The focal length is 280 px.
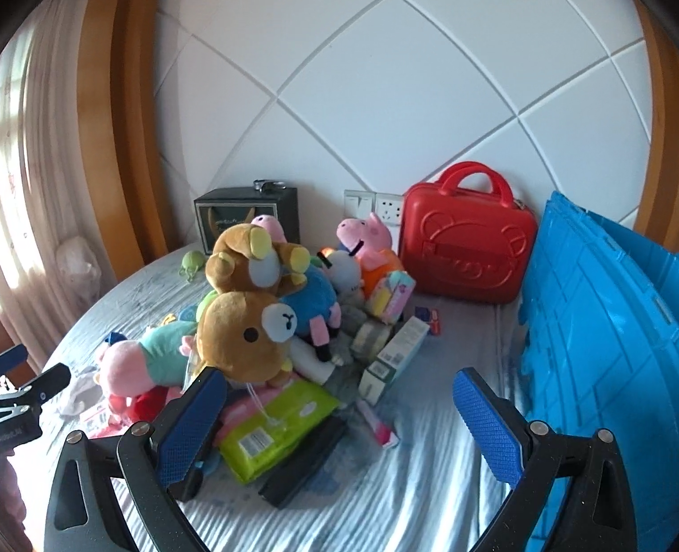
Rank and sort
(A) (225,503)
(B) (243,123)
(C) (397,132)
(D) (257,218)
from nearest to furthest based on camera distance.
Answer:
1. (A) (225,503)
2. (D) (257,218)
3. (C) (397,132)
4. (B) (243,123)

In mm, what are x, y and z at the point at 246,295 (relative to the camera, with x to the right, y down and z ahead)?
(-96, 20, 273)

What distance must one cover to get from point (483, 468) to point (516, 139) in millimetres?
666

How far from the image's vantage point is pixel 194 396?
0.269 ft

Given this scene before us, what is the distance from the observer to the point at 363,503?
24.8 cm

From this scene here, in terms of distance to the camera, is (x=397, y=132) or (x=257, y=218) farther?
(x=397, y=132)

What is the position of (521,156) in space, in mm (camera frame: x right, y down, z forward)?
(436, -293, 509)

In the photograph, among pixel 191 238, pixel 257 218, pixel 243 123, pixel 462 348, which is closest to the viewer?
pixel 257 218

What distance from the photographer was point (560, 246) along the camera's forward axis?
289 mm

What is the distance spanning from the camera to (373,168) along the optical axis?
63.8 centimetres

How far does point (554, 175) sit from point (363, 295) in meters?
0.577

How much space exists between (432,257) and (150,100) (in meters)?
0.939

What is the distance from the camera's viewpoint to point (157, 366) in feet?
0.875

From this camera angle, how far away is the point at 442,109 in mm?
514

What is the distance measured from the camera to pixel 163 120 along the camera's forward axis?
67.1 centimetres

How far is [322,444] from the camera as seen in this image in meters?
0.300

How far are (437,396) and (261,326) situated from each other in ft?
0.961

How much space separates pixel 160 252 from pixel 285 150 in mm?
581

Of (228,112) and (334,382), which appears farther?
(228,112)

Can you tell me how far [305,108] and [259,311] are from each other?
560 millimetres

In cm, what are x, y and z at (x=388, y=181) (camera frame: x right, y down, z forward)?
(11.9, -23.3, 64.5)

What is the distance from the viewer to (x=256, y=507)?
0.238 metres
